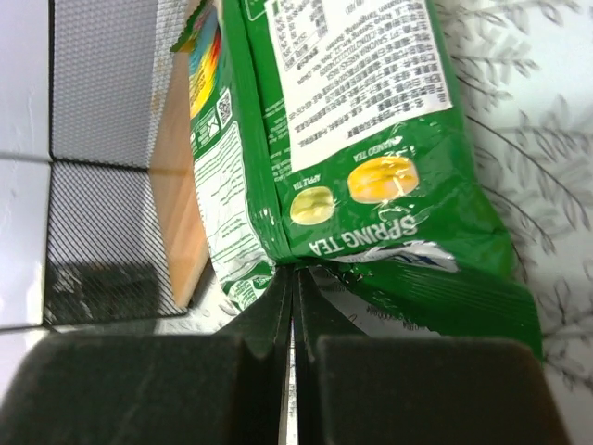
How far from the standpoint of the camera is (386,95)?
8.7 cm

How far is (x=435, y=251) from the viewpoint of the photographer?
8.2 cm

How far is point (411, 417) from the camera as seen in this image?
0.096 ft

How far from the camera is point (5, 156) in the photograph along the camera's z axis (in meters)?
0.38

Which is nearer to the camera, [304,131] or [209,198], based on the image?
[304,131]

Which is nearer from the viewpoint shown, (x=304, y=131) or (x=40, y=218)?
(x=304, y=131)

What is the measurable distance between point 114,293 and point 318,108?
0.30 meters

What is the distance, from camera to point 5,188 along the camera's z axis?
0.39 m

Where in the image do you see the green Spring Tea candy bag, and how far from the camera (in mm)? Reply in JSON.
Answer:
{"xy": [371, 139], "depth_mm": 90}

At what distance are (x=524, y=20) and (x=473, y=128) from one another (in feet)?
0.09

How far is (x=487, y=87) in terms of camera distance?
96 millimetres

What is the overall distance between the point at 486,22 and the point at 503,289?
71 mm

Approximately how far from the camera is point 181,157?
0.26m

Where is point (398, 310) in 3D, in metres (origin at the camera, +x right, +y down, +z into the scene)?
(0.029, 0.024, 0.103)

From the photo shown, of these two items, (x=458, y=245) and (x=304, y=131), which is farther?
(x=304, y=131)

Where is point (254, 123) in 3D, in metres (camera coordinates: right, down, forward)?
(-0.014, -0.035, 0.123)

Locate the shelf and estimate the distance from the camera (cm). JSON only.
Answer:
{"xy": [177, 223], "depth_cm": 26.7}

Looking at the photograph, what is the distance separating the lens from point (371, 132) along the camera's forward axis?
0.09 m
